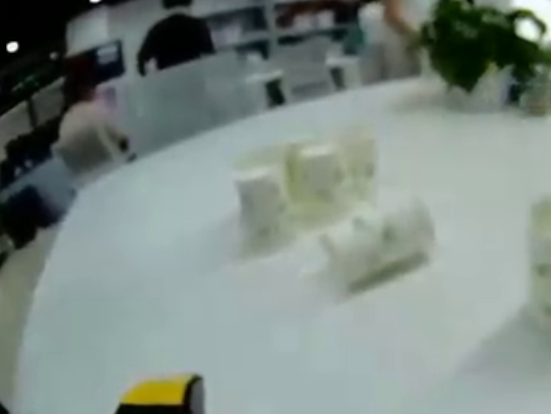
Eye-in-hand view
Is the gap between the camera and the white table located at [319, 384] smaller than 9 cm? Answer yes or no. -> no
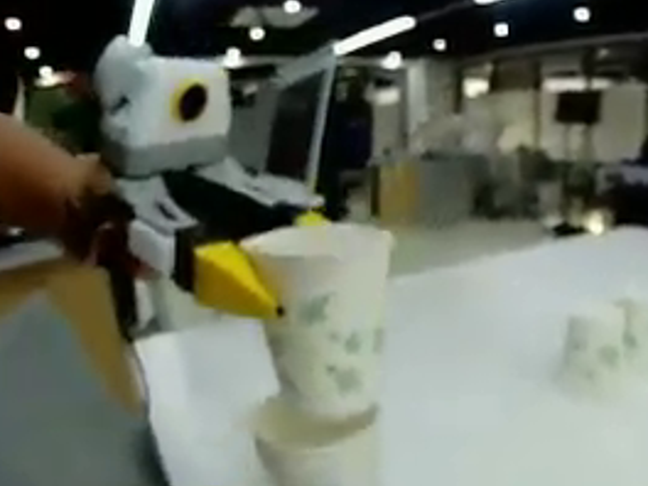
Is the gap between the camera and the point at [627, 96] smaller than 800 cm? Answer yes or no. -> yes
